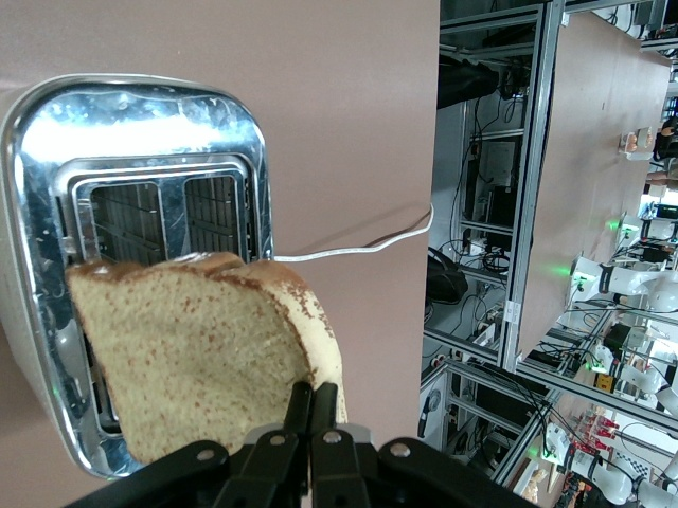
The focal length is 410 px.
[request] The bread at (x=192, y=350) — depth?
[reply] 0.182 m
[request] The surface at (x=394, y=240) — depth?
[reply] 0.720 m
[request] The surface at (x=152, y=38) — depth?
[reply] 0.381 m
